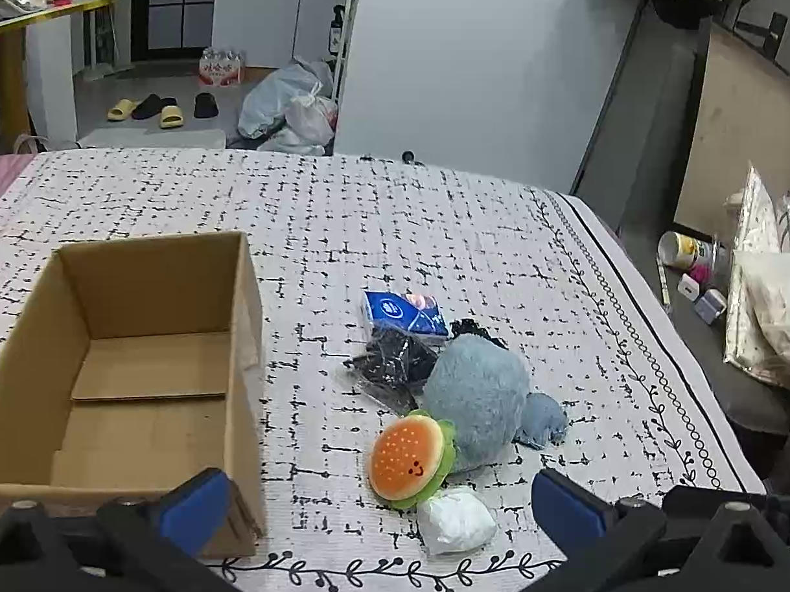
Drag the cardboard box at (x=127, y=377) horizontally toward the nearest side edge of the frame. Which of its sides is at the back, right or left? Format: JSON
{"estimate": "right"}

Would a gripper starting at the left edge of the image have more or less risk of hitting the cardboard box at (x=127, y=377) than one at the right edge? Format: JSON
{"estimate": "more"}

